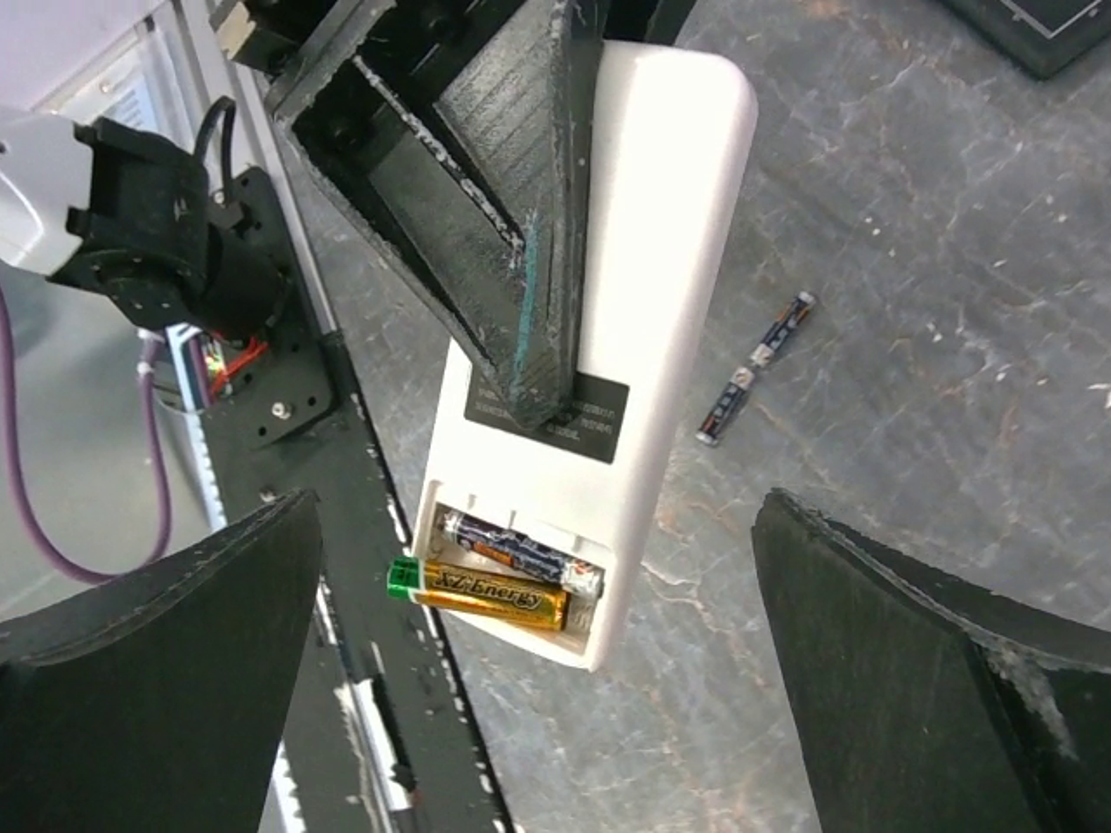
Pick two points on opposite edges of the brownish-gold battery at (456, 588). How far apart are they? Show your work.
Actual span ≈ 4.2 cm
Endpoints: (388, 575), (564, 610)
Span in the image = √((564 − 388)² + (610 − 575)²) = 179 px
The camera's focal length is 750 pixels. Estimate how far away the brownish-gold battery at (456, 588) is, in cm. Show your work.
Depth = focal length × actual span ÷ span in the image = 750 × 4.2 ÷ 179 = 17.6 cm
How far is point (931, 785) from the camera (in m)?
0.082
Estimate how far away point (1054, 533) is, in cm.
31.3
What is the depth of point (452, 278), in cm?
15.8
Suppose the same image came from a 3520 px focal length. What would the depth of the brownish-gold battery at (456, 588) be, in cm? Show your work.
Depth = focal length × actual span ÷ span in the image = 3520 × 4.2 ÷ 179 = 82.6 cm
